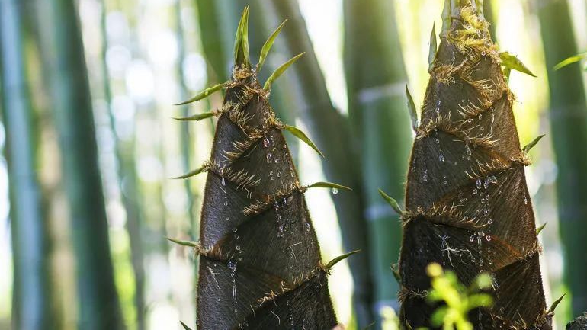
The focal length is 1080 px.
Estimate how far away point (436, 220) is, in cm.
84.7
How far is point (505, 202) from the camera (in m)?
0.851
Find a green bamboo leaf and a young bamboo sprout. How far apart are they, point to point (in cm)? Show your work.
Green bamboo leaf: at (242, 40), depth ≈ 85.9 cm
Young bamboo sprout: at (257, 218), depth ≈ 84.6 cm
Gap across the image ≈ 14.0 cm
Depth gap = 85.9 - 84.6 = 1.3 cm
Straight-line distance = √(gap across the image² + depth gap²) = √(14.0² + 1.3²) = 14.1 cm
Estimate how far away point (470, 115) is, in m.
0.857
